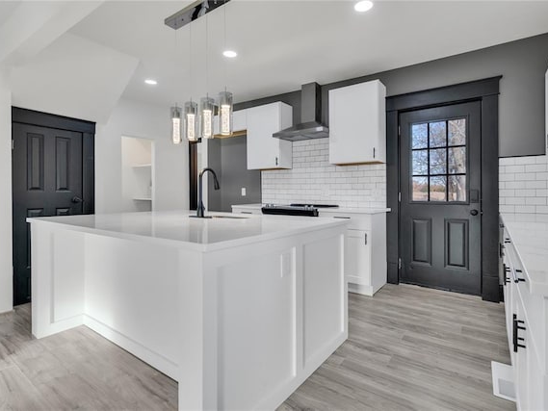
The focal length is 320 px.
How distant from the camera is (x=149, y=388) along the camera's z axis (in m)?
1.73

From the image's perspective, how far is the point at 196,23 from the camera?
272 cm

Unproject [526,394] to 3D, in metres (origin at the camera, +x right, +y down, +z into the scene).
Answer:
(0.88, 0.65, 1.11)

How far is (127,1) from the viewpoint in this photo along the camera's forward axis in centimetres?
237

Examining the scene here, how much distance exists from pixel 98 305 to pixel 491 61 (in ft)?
13.5

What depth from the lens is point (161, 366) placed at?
1874 mm

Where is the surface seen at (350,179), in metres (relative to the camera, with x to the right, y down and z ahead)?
(0.96, -0.33, 4.01)

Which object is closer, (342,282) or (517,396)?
(517,396)

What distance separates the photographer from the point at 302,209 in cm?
344

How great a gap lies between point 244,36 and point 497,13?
82.7 inches

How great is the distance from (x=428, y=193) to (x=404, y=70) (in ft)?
4.63

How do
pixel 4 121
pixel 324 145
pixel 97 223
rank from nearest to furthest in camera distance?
pixel 97 223, pixel 4 121, pixel 324 145

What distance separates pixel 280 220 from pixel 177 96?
11.8 feet

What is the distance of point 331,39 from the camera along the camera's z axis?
118 inches

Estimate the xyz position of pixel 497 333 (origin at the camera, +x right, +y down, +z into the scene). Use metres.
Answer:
(1.68, 0.96, 2.39)

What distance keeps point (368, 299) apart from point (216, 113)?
90.5 inches

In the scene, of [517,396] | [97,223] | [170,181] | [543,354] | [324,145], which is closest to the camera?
[543,354]

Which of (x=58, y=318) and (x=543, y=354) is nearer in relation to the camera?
(x=543, y=354)

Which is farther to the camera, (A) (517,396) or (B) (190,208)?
(B) (190,208)

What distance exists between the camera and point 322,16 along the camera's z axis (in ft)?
8.54

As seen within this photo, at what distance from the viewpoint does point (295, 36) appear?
9.59ft

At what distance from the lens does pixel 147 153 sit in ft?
20.2

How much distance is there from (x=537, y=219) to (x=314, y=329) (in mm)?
1787
